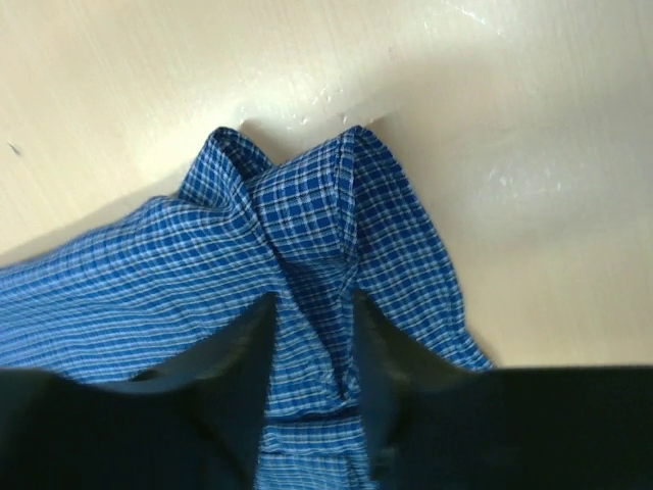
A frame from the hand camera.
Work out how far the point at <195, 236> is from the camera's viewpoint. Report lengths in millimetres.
The point at <195, 236> sits about 164 millimetres away.
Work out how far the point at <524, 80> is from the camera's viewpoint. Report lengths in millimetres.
The point at <524, 80> sits about 148 millimetres away.
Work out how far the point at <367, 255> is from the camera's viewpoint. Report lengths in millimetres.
The point at <367, 255> sits about 166 millimetres away.
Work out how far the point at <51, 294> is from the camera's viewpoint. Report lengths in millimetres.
The point at <51, 294> sits about 207 millimetres away.
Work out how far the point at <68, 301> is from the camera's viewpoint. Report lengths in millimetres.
The point at <68, 301> sits about 208 millimetres away.
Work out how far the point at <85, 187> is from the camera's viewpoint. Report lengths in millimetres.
The point at <85, 187> sits about 207 millimetres away.
